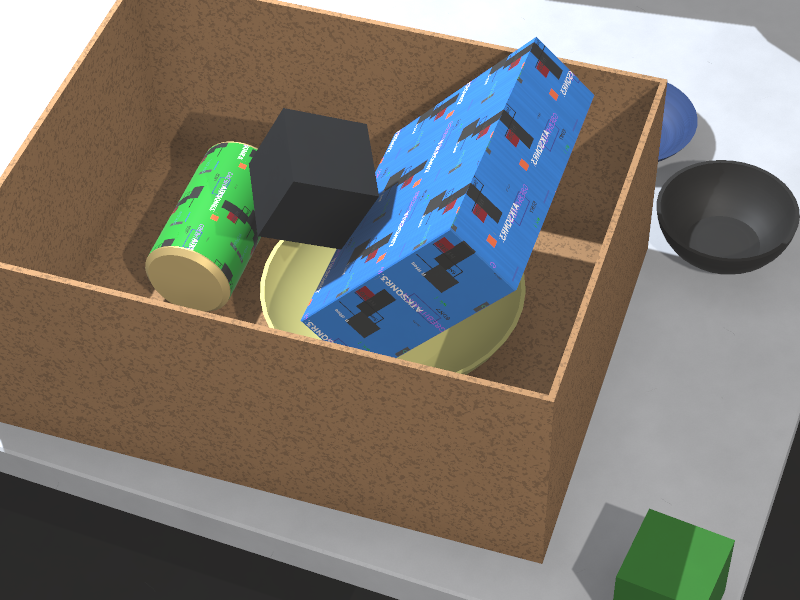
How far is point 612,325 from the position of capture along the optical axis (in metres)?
1.366

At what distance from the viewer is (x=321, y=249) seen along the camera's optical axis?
1440 millimetres

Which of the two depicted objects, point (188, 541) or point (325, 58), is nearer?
point (325, 58)

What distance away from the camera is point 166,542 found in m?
2.418

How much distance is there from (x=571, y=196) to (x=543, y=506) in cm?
30.2

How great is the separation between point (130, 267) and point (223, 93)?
152mm

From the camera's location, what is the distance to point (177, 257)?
54.76 inches

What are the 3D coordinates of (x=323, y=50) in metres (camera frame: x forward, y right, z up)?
(1.428, -0.056, 0.183)

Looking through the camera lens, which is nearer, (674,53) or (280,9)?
(280,9)

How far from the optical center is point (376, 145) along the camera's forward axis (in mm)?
1483

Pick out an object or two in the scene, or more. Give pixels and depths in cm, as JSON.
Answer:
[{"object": "bowl", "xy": [727, 216], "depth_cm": 149.1}, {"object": "can", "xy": [208, 232], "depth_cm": 140.1}]

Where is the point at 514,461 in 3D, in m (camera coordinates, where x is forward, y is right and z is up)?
(1.216, 0.071, -0.101)

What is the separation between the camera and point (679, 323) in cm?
142.6

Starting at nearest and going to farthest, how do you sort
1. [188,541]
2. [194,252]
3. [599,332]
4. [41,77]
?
1. [599,332]
2. [194,252]
3. [41,77]
4. [188,541]

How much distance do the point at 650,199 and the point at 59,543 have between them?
122.8cm

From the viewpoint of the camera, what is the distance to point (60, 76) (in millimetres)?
1616

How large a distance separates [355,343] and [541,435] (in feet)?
0.537

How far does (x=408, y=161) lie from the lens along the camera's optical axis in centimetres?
135.9
